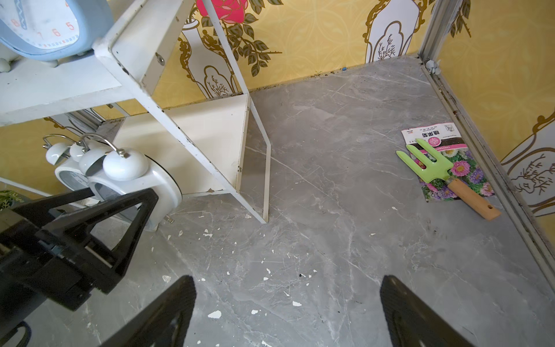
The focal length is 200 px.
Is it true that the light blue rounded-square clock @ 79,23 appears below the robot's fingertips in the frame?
no
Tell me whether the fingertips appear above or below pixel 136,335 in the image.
above
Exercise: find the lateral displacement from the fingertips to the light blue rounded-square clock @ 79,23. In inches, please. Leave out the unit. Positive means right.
-7.1
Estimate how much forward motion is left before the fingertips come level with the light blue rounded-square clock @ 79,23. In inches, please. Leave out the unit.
5.6
